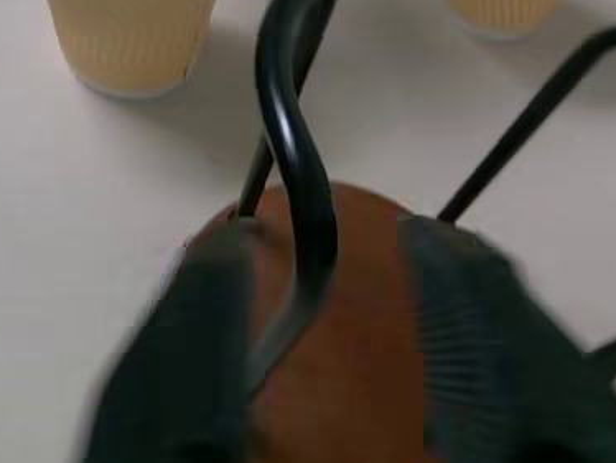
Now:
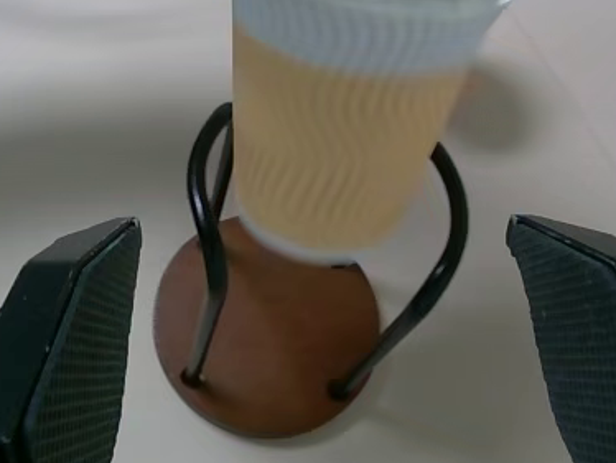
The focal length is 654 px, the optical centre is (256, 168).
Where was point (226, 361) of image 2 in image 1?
[272, 393]
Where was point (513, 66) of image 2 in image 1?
[612, 8]
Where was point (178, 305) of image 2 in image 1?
hidden
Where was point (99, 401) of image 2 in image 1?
on the gripper
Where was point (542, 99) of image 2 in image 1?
out of view
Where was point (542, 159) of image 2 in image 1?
out of view
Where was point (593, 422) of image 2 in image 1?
on the gripper
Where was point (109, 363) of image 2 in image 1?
on the gripper
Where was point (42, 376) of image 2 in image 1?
on the gripper
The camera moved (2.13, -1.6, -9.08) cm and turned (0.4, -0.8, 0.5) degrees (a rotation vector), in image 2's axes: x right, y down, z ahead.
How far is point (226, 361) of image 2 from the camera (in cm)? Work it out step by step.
Same point in image 1: (272, 393)
Lens distortion: small
Without the rotation = (272, 393) rotated by (-0.4, 0.8, -0.5) degrees = (283, 398)
Parallax in x = 283 − 226 = 57 px
Pixels from centre = 283 − 256 = 27 px
Depth = (focal length × move right − pixels from centre × move ahead) / parallax = (654 × 2.13 − 27 × (-9.08)) / 57 = (1393.02 − (-245.16)) / 57 = 1638.18 / 57 = 28.7 cm
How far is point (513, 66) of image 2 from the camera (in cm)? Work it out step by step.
Same point in image 1: (612, 8)
Lens distortion: small
Without the rotation = (612, 8) rotated by (-0.4, 0.8, -0.5) degrees = (622, 8)
Parallax in x = 622 − 513 = 109 px
Pixels from centre = 622 − 256 = 366 px
Depth = (focal length × move right − pixels from centre × move ahead) / parallax = (654 × 2.13 − 366 × (-9.08)) / 109 = (1393.02 − (-3323.28)) / 109 = 4716.3 / 109 = 43.3 cm
